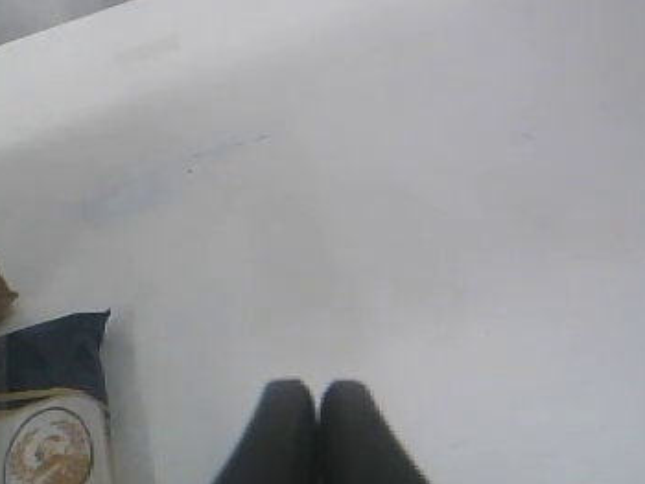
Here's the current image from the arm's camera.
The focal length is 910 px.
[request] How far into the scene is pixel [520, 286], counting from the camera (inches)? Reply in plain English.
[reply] Looks like 14.0 inches.
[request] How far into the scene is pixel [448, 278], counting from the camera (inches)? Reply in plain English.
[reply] Looks like 14.5 inches.
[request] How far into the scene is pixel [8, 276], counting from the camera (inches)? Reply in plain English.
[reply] Looks like 17.3 inches.
